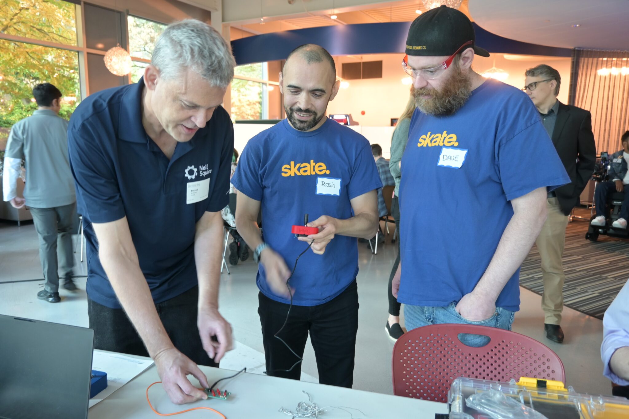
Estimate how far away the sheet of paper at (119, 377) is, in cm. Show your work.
Opposite edges: (92, 362), (153, 362)
Real size ≈ 17.2 cm
Size in the image = 153 - 92 = 61 px
Focal length ≈ 440 px
Depth = focal length * real size / size in the image = 440 * 17.2 / 61 = 124.1 cm
